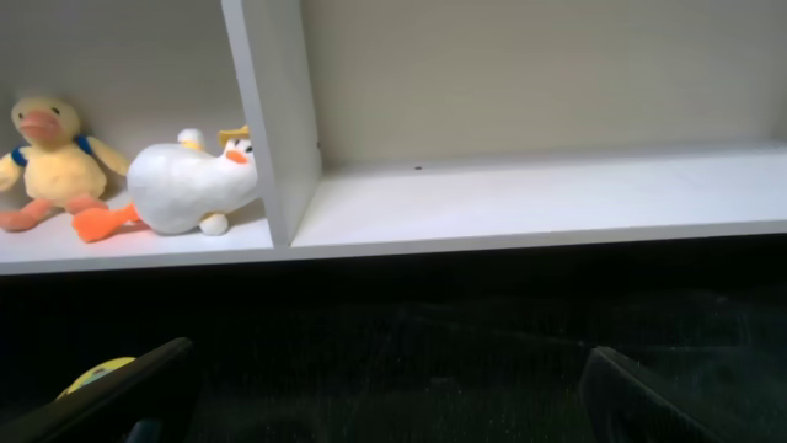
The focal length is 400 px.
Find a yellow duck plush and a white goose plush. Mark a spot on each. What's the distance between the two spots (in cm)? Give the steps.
Yellow duck plush: at (58, 154), depth ≈ 39.3 cm
White goose plush: at (189, 186), depth ≈ 31.7 cm
Gap in the image plane ≈ 17.3 cm
Depth gap = 39.3 - 31.7 = 7.6 cm
Distance = sqrt(gap in the image plane^2 + depth gap^2) = sqrt(17.3^2 + 7.6^2) = 18.9 cm
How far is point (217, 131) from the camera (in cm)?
44.6
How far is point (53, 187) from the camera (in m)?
0.390
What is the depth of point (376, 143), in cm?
47.3
